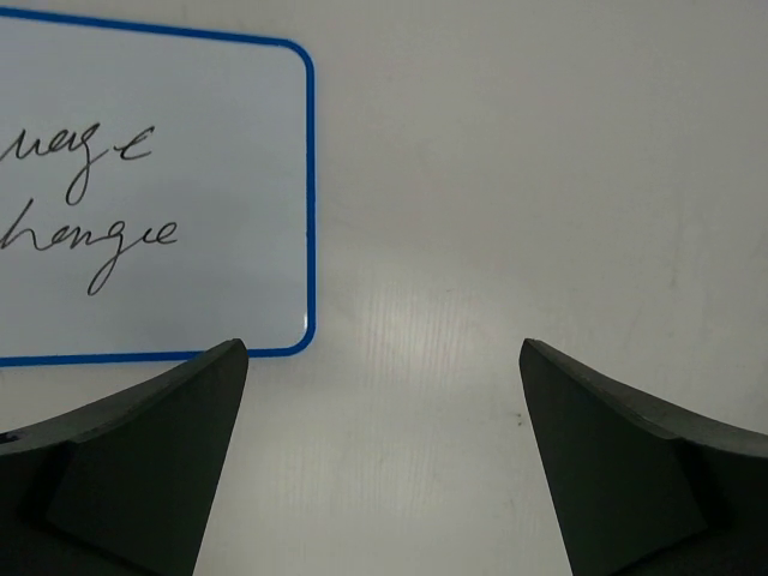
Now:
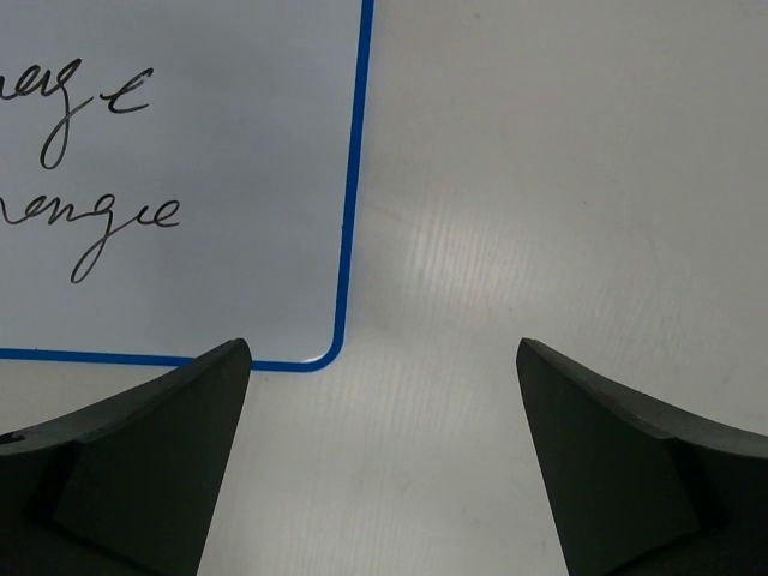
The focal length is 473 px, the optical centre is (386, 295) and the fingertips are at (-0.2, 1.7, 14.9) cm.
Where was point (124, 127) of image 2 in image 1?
[131, 170]
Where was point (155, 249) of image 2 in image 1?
[157, 262]
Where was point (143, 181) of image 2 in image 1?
[146, 210]
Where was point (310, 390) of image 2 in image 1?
[288, 372]
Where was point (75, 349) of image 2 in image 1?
[88, 352]
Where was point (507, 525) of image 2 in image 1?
[477, 487]
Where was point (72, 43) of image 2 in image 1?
[93, 112]
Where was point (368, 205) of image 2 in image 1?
[324, 216]
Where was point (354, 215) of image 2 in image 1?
[315, 224]
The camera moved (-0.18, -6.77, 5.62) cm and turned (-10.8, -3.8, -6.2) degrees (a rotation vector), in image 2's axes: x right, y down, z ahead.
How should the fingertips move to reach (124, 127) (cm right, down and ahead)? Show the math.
Same point in image 1: (131, 170)
Lens distortion: small
Corrected for the turn = (131, 170) rotated by (10.8, 3.8, 6.2) degrees = (173, 47)
Shift in y = 47 − 127 = -80 px
Pixels from centre = 47 − 295 = -248 px
Depth = (focal length × move down − pixels from centre × move ahead) / shift = (473 × (-6.77) − (-248) × 5.62) / (-80) = (-3202.21 − (-1393.76)) / (-80) = -1808.45 / (-80) = 22.6 cm
Right of the camera ≈ -12.7 cm
Down from the camera ≈ -8.1 cm
From the fingertips = (right, down, depth) − fingertips = (-12.7, -8.1, 22.6) − (-0.2, 1.7, 14.9) = (-12.5, -9.8, 7.7) cm
Would the fingertips close on that exact spot? no
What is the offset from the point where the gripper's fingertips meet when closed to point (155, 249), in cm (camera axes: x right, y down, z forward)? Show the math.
Same point in image 1: (157, 262)
Lens distortion: small
Corrected for the turn = (157, 262) rotated by (10.8, 3.8, 6.2) degrees = (197, 149)
Shift in y = 149 − 249 = -100 px
Pixels from centre = 149 − 295 = -146 px
Depth = (focal length × move down − pixels from centre × move ahead) / shift = (473 × (-6.77) − (-146) × 5.62) / (-100) = (-3202.21 − (-820.52)) / (-100) = -2381.69 / (-100) = 23.8 cm
Right of the camera ≈ -11.8 cm
Down from the camera ≈ -2.4 cm
From the fingertips = (right, down, depth) − fingertips = (-11.8, -2.4, 23.8) − (-0.2, 1.7, 14.9) = (-11.6, -4.1, 8.9) cm
Would the fingertips close on that exact spot? no
